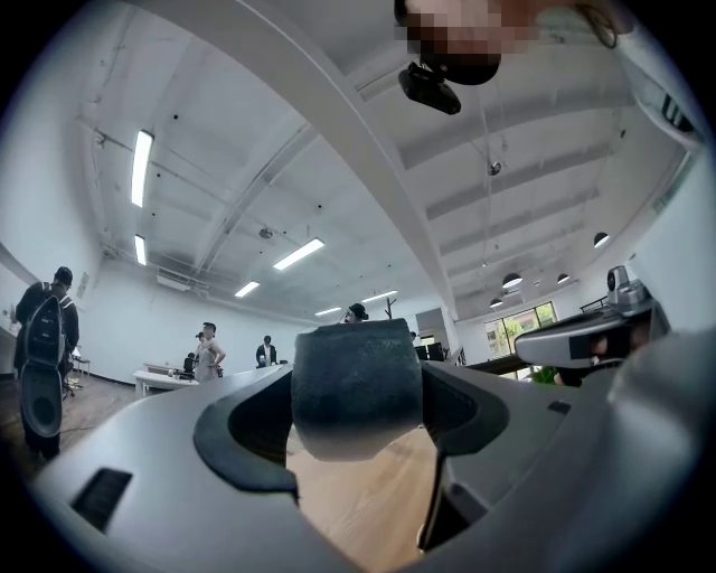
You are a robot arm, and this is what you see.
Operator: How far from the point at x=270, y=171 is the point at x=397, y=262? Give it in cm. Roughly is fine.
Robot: Roughly 381 cm.
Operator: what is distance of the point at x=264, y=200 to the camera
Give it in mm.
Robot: 2449 mm.
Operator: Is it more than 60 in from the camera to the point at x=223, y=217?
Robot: yes
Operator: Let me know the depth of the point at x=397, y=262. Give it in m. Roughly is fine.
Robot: Estimated at 4.75 m.
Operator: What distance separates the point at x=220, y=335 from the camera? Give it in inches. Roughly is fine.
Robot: Depth: 156 in.
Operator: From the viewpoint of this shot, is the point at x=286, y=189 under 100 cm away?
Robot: no
